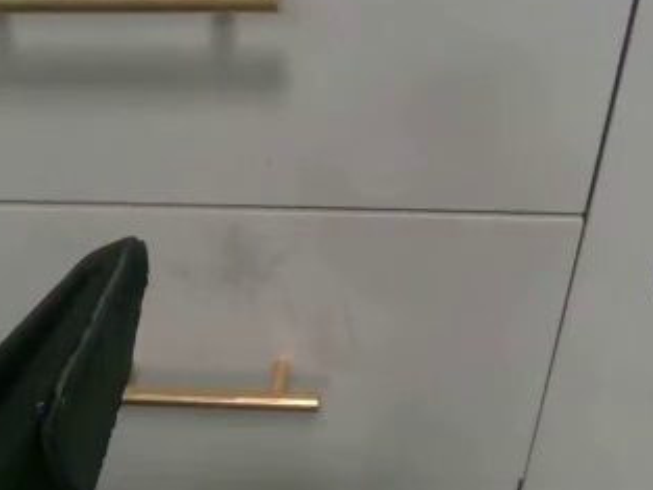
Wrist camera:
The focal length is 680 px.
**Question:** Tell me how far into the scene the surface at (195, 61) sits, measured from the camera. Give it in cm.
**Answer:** about 29.3 centimetres

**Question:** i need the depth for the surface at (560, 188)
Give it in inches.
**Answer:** about 12.3 inches

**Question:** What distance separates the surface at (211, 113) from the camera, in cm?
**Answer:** about 30.7 centimetres

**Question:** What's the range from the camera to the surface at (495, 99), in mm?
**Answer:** about 289 millimetres

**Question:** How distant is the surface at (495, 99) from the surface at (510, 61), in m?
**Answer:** about 0.018 metres

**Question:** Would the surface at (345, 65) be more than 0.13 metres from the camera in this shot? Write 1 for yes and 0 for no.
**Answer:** 1

